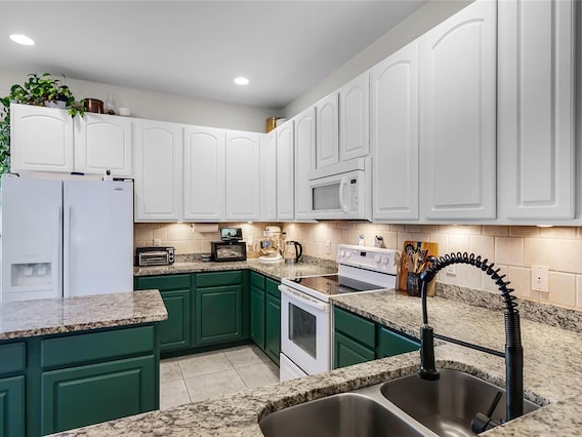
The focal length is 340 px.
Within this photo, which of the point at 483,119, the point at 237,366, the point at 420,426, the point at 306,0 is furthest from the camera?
the point at 237,366

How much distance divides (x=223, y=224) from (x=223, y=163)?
30.3 inches

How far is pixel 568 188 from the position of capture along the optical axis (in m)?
1.20

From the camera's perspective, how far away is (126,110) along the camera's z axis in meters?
3.46

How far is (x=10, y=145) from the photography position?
9.75ft

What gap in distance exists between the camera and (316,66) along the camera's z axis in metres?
3.18

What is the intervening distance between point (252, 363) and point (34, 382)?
2000 mm

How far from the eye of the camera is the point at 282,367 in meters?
2.74

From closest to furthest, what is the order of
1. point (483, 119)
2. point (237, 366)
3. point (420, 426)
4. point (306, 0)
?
1. point (420, 426)
2. point (483, 119)
3. point (306, 0)
4. point (237, 366)

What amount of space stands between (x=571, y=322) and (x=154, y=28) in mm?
3145

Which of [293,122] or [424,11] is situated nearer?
[424,11]

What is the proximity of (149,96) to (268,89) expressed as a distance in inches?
52.4

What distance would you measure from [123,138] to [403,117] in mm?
2673

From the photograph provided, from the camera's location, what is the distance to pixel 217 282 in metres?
3.47

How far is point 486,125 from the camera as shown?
1.50m

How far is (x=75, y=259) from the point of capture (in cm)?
287

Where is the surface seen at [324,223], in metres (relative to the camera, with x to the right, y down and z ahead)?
(0.34, 0.05, 3.47)

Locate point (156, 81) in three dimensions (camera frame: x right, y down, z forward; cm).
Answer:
(-139, -141, 354)

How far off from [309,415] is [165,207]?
3.02 meters

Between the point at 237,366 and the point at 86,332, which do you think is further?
the point at 237,366

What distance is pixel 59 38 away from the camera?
272cm

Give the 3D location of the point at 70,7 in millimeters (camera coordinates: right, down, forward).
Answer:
(-1496, -1429, 2342)

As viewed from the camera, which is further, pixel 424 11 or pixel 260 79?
pixel 260 79
